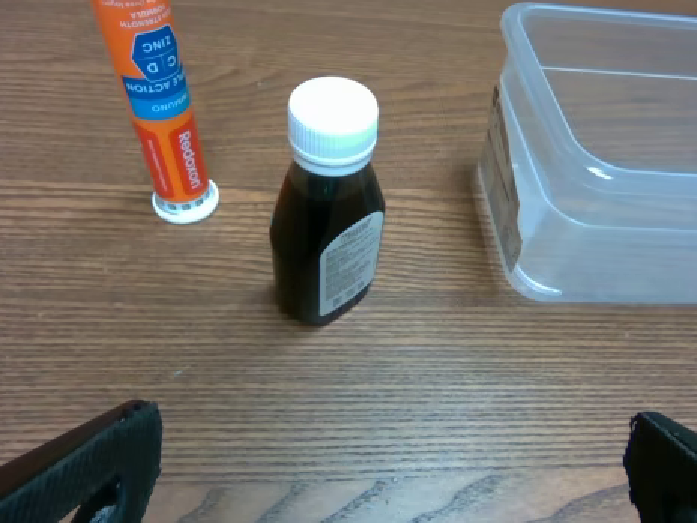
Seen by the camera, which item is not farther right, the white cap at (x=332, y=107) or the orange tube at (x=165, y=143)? The orange tube
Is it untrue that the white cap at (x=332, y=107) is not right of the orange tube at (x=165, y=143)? Yes
